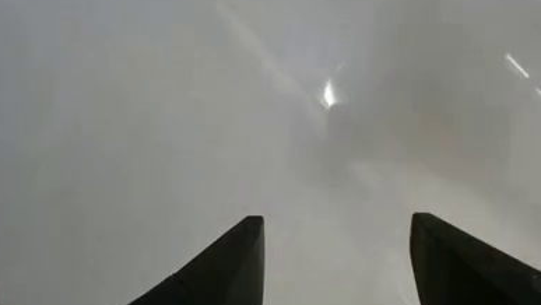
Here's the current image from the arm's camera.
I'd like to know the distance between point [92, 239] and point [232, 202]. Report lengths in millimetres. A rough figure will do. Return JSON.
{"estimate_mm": 109}
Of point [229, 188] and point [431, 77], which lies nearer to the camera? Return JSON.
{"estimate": "point [431, 77]"}
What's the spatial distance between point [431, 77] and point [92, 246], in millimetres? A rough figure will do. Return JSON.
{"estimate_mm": 246}
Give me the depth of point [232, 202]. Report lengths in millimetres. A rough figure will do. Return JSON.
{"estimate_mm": 284}
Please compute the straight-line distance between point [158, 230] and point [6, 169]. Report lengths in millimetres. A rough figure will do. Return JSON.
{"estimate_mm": 123}
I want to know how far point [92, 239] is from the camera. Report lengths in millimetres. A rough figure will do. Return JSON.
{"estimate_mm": 320}
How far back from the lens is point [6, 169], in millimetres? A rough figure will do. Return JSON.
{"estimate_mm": 333}
